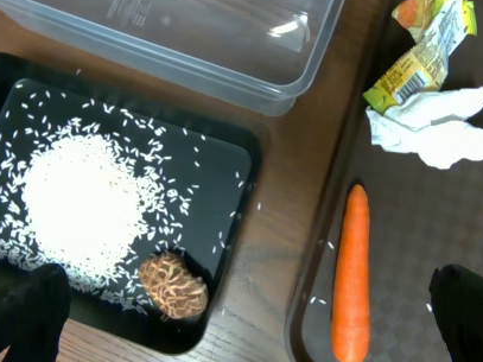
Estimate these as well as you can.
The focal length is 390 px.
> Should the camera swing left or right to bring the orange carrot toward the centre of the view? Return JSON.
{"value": "right"}
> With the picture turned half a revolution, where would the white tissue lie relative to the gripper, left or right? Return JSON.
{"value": "left"}
